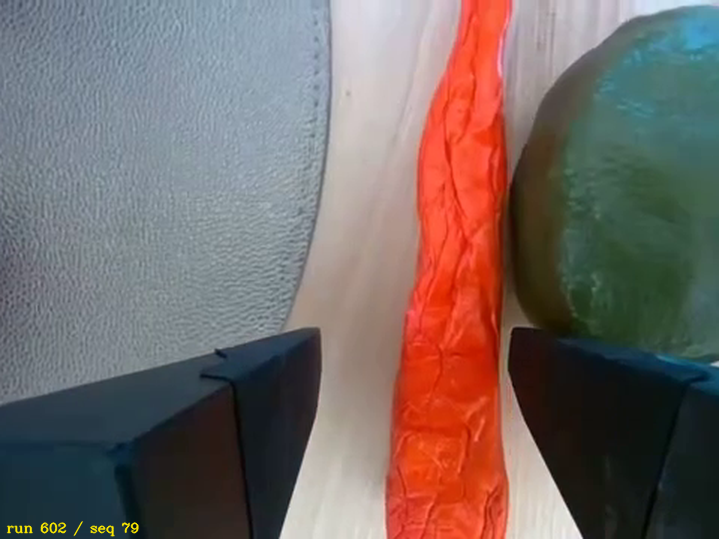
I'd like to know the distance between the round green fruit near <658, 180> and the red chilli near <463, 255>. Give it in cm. I'd say 4.1 cm.
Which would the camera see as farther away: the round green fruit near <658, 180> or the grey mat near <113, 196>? The grey mat is the farther one.
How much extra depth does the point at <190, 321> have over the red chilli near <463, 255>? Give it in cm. My estimate is 2.0 cm.
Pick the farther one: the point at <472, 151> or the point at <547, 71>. Probably the point at <547, 71>.
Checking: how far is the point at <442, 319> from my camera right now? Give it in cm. 11.0 cm or so.
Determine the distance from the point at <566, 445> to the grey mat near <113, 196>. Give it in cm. ~12.2 cm
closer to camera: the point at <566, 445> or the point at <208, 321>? The point at <566, 445> is nearer the lens.
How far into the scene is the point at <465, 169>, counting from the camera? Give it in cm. 11.2 cm, roughly.
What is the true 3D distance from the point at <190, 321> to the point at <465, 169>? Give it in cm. roughly 8.1 cm
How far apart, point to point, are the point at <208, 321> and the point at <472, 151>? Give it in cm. Somewhere around 8.1 cm.
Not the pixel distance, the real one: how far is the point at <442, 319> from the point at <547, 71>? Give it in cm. The distance is about 7.8 cm.
